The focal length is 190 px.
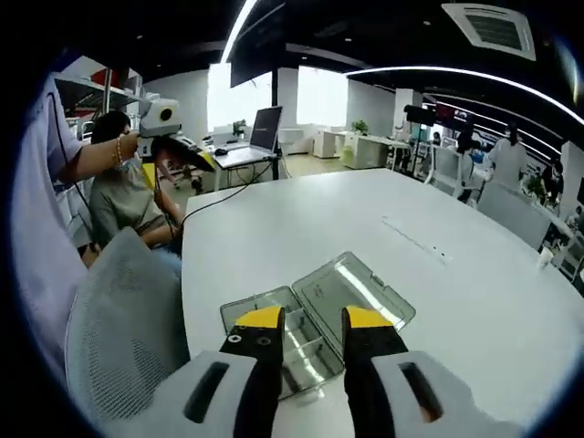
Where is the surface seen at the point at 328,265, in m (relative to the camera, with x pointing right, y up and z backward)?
(0.038, -0.074, -0.325)

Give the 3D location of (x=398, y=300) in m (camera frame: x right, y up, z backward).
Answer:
(0.132, -0.112, -0.238)

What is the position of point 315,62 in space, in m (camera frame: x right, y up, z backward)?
(0.233, 4.120, -3.672)

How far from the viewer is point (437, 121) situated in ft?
6.54

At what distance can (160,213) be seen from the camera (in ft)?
2.65

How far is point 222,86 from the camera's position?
323.9 cm

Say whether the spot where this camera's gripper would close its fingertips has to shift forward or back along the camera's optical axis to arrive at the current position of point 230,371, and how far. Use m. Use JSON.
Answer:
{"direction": "back", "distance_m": 0.079}

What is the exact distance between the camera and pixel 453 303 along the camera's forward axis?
0.29 metres

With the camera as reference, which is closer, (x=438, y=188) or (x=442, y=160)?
(x=442, y=160)

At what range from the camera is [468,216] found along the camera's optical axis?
656 mm

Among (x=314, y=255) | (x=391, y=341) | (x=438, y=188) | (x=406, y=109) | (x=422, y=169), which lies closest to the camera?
(x=391, y=341)

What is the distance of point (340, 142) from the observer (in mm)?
4474

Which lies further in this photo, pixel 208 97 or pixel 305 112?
pixel 305 112

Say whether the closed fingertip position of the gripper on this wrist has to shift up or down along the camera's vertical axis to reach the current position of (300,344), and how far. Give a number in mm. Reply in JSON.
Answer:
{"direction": "down", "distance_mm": 126}

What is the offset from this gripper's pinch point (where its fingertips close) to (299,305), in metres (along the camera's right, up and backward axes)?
(-0.021, -0.067, -0.140)

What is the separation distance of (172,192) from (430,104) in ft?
25.43

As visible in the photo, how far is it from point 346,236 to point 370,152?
4.02 metres

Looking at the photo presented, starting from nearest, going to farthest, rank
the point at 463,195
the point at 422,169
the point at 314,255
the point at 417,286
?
the point at 417,286
the point at 314,255
the point at 463,195
the point at 422,169

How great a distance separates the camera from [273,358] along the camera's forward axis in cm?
6.2

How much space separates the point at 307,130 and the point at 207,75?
9.783 feet

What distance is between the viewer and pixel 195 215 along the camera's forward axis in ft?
1.89

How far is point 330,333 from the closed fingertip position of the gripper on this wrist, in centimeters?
13.8

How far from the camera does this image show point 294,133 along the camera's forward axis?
2.36 m

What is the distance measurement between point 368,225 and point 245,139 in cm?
273.1

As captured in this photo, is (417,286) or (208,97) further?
(208,97)

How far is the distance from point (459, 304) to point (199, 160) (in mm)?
580

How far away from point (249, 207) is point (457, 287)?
0.66 meters
